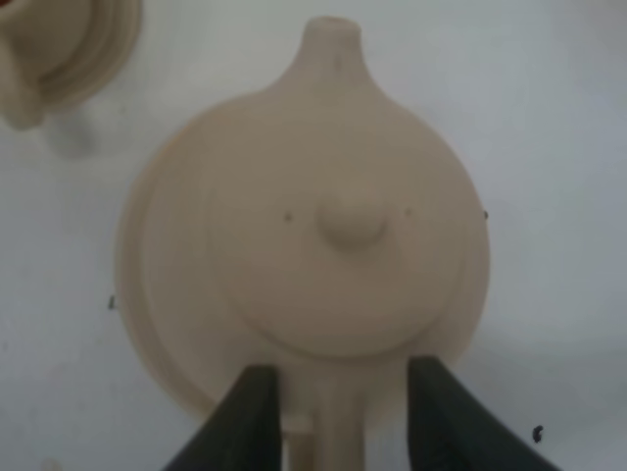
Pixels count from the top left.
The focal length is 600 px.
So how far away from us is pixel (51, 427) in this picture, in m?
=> 0.172 m
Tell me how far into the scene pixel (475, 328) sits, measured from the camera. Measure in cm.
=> 19.7 cm
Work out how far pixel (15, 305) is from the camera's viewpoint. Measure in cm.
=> 17.7 cm
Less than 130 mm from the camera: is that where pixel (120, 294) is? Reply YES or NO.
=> NO
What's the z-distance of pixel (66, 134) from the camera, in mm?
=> 188 mm
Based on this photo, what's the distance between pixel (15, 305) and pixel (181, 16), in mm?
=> 106 mm
